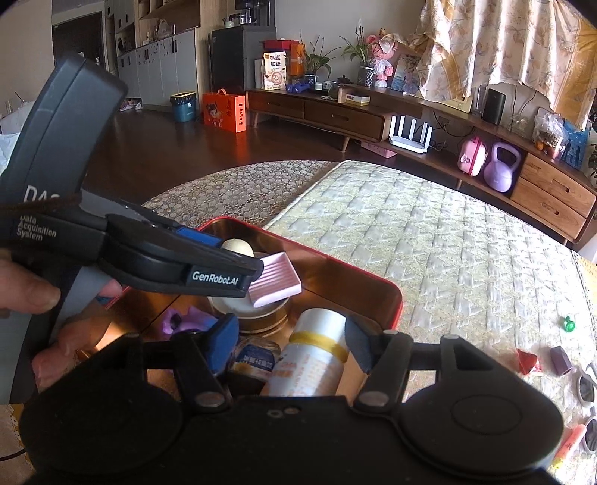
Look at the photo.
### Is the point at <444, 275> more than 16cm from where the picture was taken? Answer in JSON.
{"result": true}

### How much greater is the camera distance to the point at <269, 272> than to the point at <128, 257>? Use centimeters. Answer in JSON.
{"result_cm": 14.2}

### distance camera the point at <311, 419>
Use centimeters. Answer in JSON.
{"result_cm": 5.1}

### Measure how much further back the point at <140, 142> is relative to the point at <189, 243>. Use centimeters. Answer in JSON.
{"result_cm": 195.1}

